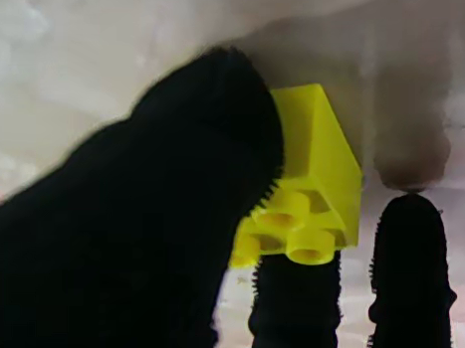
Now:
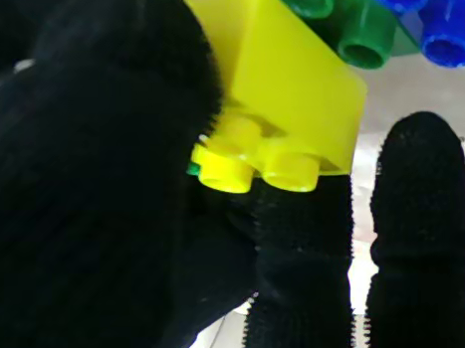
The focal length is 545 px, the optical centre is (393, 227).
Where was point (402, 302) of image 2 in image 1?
moved
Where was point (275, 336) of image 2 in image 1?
moved
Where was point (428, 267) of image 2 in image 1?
moved
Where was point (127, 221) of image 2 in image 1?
on the gripper
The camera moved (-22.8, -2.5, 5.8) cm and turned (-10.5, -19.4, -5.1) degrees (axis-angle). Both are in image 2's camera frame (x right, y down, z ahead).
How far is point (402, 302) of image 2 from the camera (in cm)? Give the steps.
In image 1: it moved, so can't triangulate
Estimated depth ≈ 11.9 cm
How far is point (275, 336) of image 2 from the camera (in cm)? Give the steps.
In image 1: it moved, so can't triangulate
Estimated depth ≈ 11.6 cm
